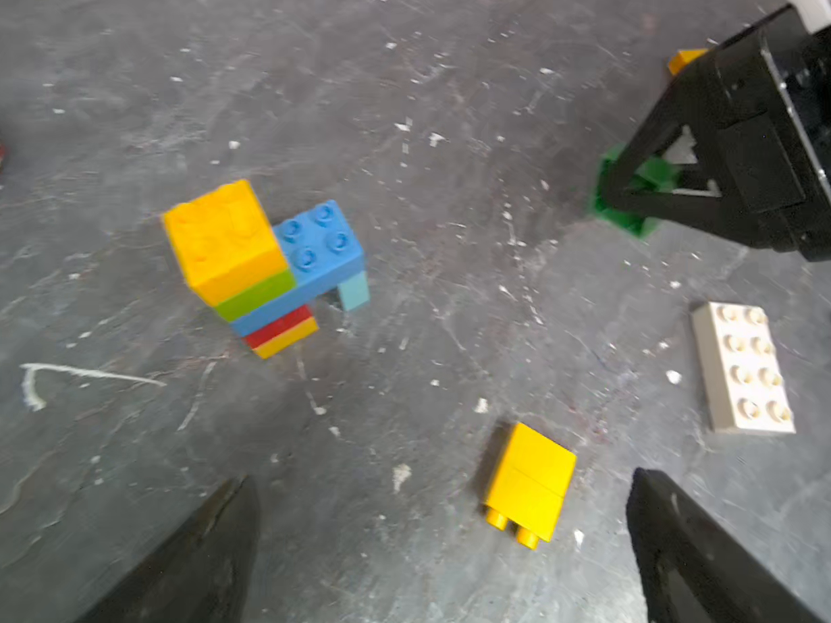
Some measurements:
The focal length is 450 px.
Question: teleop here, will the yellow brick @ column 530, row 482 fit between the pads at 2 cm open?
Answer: No

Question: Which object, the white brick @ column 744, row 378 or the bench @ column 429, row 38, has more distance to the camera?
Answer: bench

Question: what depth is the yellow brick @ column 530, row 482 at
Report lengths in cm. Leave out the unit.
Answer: 21.2

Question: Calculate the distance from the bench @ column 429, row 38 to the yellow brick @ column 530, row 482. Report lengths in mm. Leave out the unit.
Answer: 299

